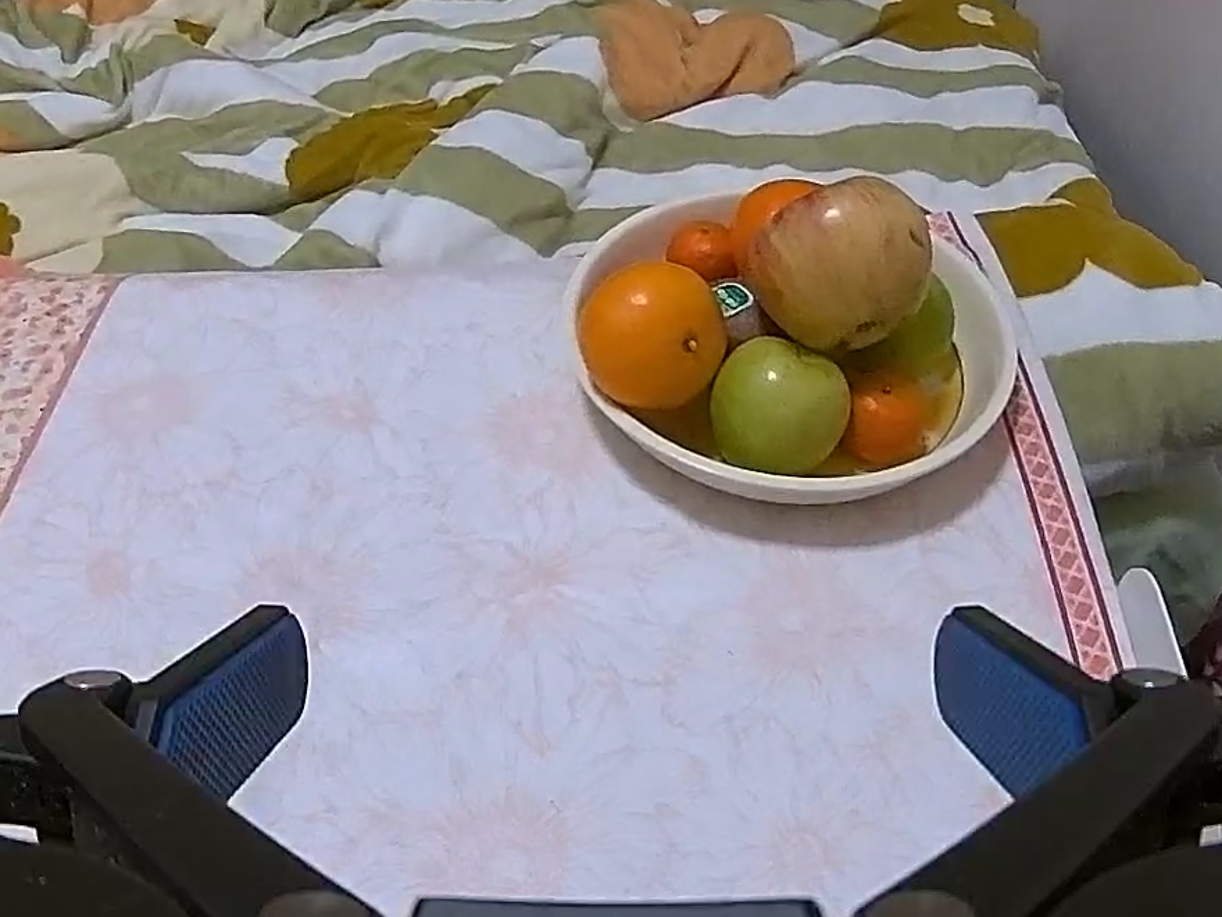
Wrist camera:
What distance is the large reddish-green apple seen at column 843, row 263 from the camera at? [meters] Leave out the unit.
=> 0.384
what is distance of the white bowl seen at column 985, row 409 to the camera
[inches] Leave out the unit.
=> 16.0
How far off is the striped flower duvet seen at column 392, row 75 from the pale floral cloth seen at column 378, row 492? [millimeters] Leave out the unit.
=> 735
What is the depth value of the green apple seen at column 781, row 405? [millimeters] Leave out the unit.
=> 391
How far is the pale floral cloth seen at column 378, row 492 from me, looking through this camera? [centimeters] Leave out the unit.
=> 42.2
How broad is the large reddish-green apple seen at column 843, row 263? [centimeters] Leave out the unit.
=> 7.2
